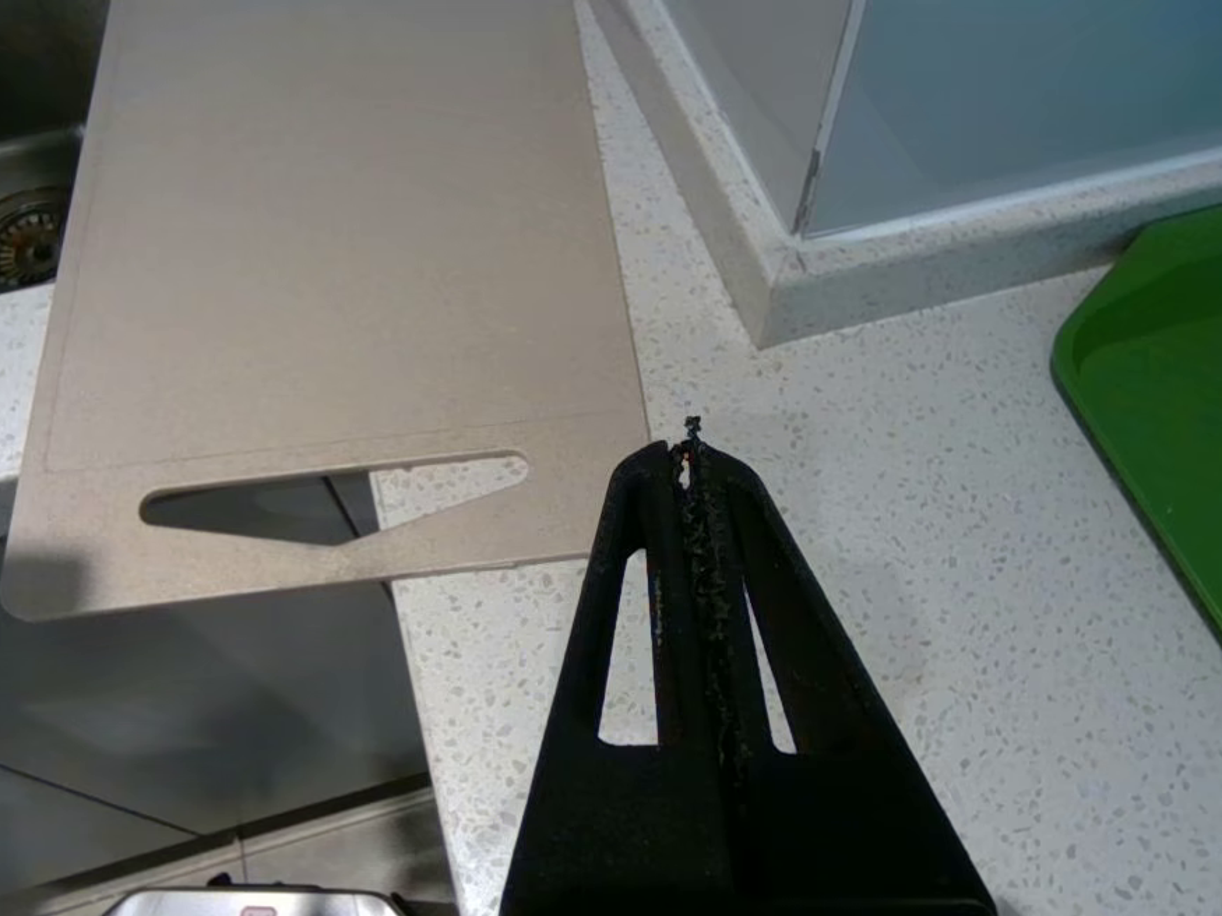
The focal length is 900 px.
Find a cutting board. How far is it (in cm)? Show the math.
Location: (327, 252)
Edge pixels: (52, 310), (627, 310)
Size in the image = 627 - 52 = 575 px
Actual size: about 24.6 cm
Depth = focal length * actual size / size in the image = 900 * 24.6 / 575 = 38.5 cm
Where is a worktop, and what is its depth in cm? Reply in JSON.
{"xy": [888, 587], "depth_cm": 32.9}
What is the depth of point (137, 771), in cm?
72.4
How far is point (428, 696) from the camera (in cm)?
31.2
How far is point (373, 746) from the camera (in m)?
0.845
